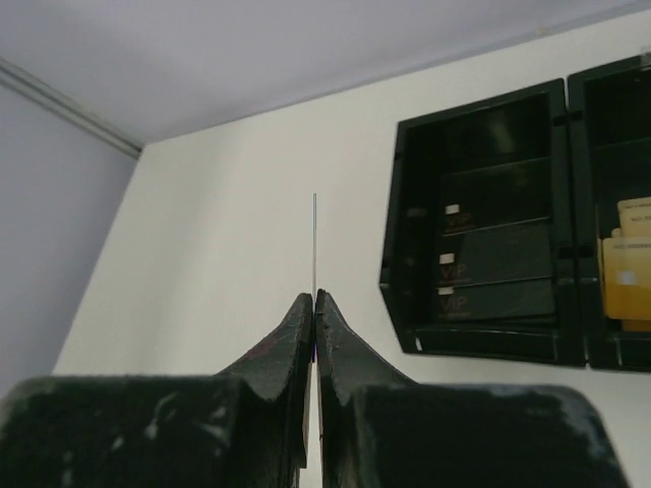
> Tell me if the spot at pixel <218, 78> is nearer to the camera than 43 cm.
no
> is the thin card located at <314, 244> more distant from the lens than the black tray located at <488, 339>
yes
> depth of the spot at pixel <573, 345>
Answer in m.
0.233 m
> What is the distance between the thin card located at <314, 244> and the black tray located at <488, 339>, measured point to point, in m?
0.217 m
